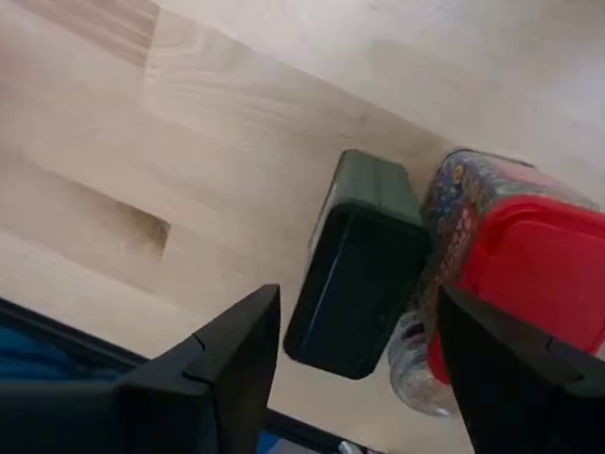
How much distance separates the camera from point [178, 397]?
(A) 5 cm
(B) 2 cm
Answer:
A
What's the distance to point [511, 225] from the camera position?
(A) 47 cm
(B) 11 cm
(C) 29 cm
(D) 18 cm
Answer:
B
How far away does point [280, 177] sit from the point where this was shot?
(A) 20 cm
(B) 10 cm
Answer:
A
